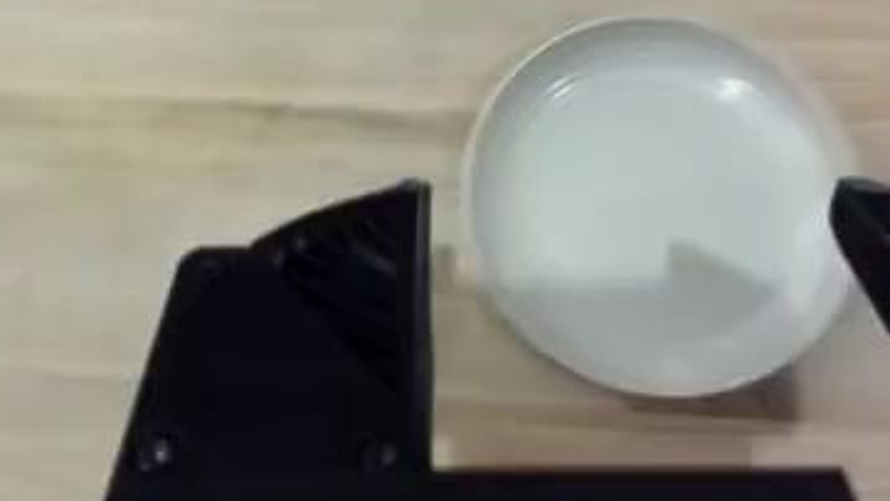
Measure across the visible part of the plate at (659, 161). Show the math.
Real size ~ 18.2 cm
Opposite edges: (658, 20), (658, 393)
Apparent size = 393 - 20 = 373 px
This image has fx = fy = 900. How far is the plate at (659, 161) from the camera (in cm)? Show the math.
Distance from the camera = focal length * real size / apparent size = 900 * 18.2 / 373 = 43.9 cm
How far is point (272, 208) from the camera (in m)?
0.439
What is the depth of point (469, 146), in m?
0.437
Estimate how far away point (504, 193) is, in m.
0.435
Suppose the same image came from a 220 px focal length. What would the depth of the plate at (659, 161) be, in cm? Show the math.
Distance from the camera = focal length * real size / apparent size = 220 * 18.2 / 373 = 10.7 cm
